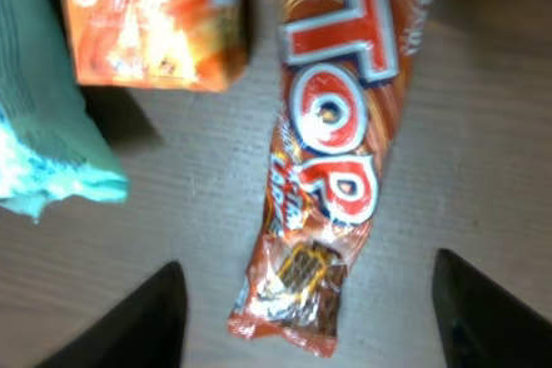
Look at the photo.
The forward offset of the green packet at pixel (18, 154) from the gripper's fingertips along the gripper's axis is 50 millimeters.
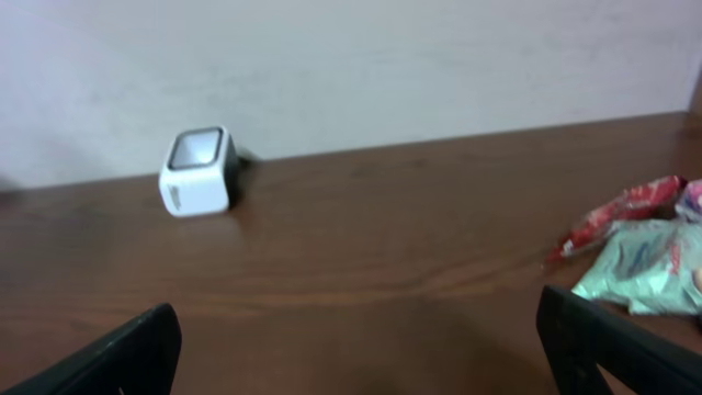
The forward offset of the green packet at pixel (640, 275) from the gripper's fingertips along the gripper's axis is 145 millimeters.
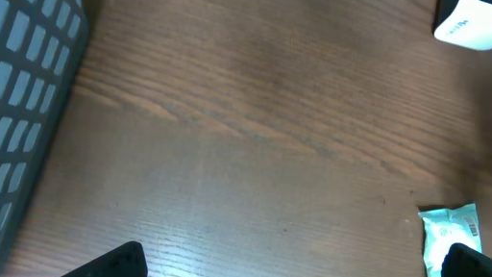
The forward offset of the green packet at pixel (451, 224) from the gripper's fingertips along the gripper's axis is 241 millimeters.
